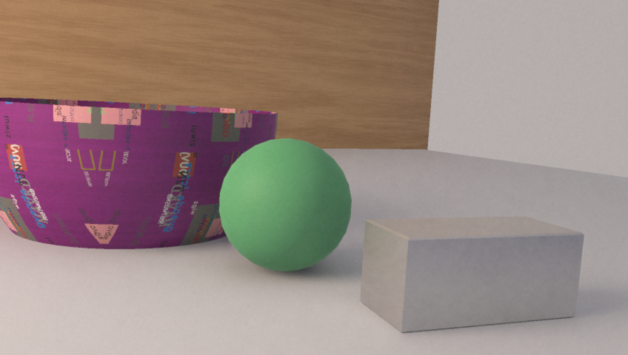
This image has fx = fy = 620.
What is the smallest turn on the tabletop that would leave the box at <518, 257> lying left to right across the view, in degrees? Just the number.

21

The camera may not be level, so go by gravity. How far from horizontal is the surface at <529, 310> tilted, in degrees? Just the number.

90

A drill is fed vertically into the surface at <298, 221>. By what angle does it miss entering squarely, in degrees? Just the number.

90

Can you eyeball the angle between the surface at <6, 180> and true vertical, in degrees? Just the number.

16

